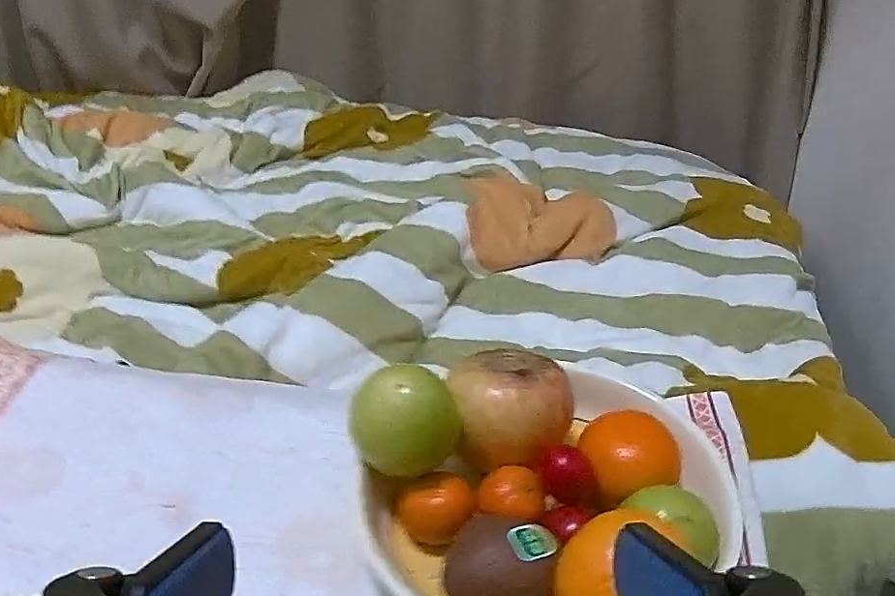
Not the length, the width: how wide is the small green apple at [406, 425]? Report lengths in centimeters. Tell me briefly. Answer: 5.1 centimeters or so.
